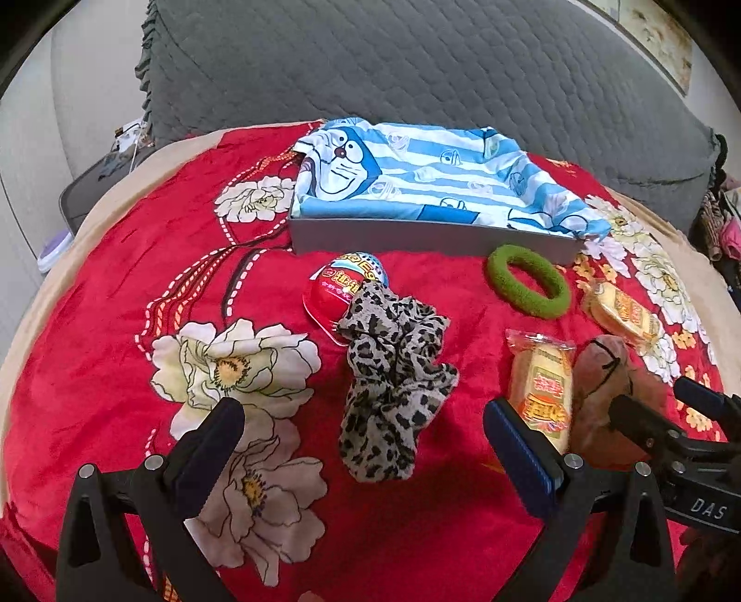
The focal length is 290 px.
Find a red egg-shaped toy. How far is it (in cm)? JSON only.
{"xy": [340, 289], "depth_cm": 18.0}
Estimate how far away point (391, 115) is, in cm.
51.8
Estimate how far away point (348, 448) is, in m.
0.12
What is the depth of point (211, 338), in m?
0.18
